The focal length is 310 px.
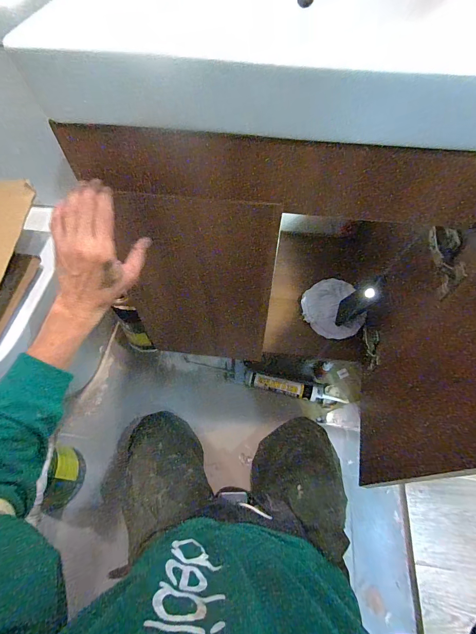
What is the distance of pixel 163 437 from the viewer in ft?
2.515

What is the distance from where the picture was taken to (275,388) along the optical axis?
3.142 feet

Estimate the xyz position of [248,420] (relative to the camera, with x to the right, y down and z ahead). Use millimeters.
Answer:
(30, 313, 947)

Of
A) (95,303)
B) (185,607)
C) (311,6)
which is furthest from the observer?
(311,6)

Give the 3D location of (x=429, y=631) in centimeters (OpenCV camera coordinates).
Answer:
(42.8, 70.4, 69.8)

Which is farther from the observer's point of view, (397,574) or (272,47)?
(397,574)

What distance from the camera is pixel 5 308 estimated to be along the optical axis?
593mm

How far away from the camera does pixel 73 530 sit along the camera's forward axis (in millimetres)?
787

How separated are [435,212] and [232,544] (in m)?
0.615

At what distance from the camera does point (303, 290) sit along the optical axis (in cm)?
88.0

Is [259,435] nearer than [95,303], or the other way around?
[95,303]

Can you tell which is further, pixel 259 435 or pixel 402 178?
pixel 259 435

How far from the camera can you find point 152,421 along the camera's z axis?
810mm

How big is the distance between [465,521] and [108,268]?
1072 millimetres

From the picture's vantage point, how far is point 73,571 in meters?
0.749

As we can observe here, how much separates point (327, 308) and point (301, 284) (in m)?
0.097

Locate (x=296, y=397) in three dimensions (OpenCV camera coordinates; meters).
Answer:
(0.179, 0.246, 0.949)

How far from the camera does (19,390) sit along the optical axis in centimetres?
36.2

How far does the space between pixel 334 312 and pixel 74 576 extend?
91.2 centimetres

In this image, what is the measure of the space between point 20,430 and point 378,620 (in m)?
0.899

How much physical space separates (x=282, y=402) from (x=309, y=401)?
0.079 meters

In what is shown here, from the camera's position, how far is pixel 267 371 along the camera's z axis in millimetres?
967

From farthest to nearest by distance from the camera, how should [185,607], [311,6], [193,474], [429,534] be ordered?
[429,534] → [193,474] → [311,6] → [185,607]
